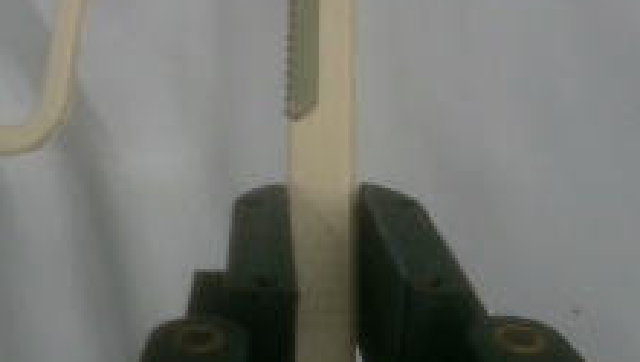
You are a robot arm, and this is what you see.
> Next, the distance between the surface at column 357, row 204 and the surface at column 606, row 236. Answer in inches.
3.8 in
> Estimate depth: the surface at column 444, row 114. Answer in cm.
16.7 cm
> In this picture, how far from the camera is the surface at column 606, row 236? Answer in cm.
16.3 cm
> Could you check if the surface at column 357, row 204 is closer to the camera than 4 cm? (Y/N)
N
